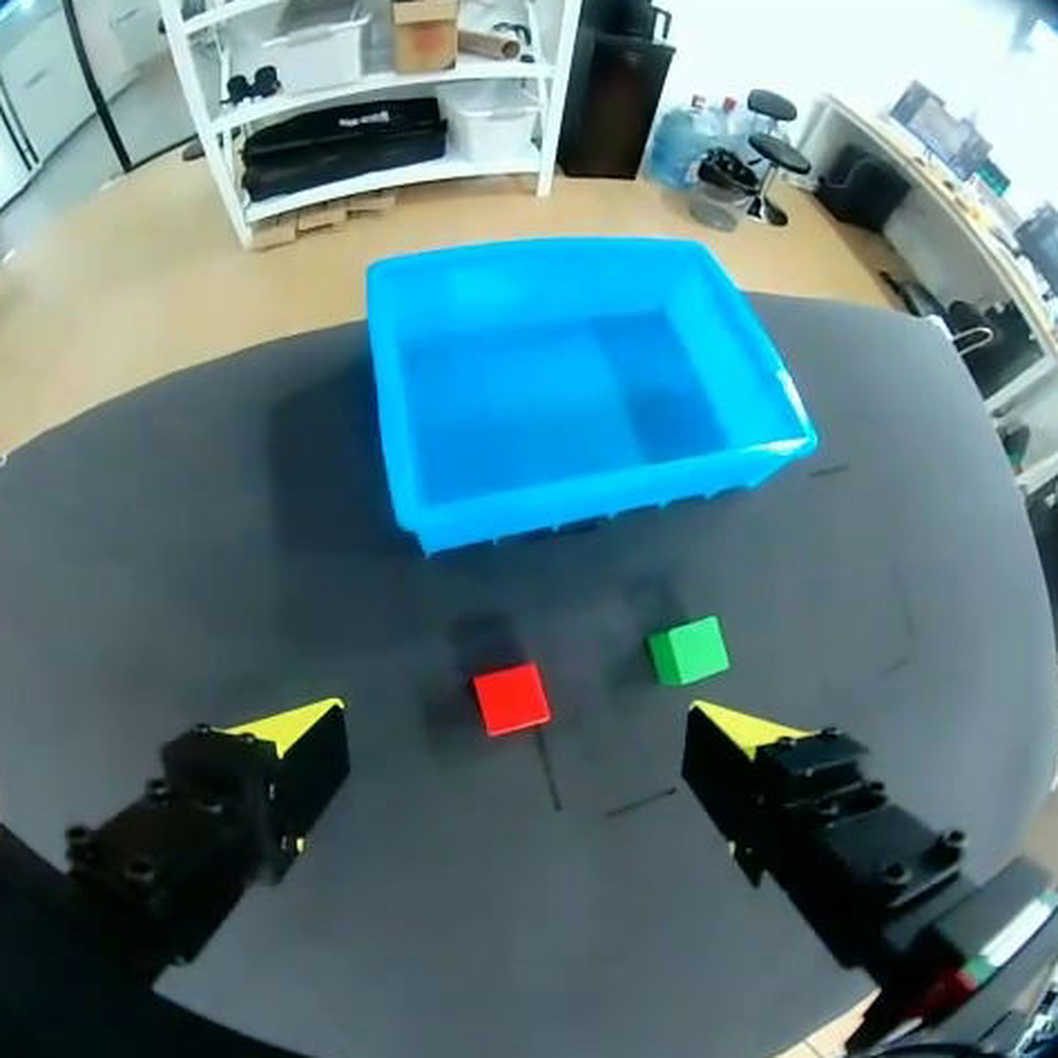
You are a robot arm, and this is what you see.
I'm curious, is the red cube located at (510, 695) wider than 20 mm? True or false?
True.
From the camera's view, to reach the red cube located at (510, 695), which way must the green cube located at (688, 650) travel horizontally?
Left.
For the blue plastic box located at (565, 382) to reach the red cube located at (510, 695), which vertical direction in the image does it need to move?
Down.
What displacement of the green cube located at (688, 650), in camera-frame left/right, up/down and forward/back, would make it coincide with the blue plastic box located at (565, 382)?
55 mm left, then 158 mm up, then 70 mm forward.
